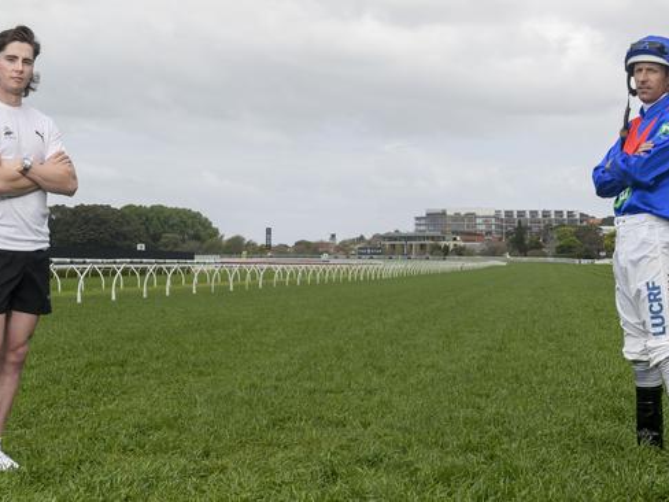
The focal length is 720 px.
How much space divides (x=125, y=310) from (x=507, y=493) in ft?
38.7

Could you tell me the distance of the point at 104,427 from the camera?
4238 mm

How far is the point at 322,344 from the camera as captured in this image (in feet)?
28.2

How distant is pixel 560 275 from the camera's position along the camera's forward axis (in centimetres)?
4451

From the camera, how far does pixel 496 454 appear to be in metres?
3.61

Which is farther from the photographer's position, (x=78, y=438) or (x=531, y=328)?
(x=531, y=328)

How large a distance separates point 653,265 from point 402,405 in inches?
84.9

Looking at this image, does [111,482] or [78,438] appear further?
[78,438]

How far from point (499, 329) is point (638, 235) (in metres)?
7.32

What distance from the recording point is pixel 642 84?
11.8 ft

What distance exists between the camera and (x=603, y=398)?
5.20 m

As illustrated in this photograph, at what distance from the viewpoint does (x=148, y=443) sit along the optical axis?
3.85m

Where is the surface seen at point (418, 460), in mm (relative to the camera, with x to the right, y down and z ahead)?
(408, 1012, 3472)

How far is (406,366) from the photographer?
6973mm

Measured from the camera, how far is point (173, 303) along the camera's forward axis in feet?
51.7

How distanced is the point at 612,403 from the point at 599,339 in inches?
178

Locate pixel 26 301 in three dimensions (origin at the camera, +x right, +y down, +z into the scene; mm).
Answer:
(-1387, 226, 3211)

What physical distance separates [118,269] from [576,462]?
1855cm

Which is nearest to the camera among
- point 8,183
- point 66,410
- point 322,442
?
point 8,183

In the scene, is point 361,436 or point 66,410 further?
point 66,410

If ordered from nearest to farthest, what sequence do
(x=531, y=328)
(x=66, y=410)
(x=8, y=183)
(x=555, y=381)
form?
(x=8, y=183) → (x=66, y=410) → (x=555, y=381) → (x=531, y=328)

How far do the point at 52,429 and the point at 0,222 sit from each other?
1.64 metres

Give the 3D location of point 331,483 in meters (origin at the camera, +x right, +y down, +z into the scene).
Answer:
(-0.02, 1.02, 3.13)
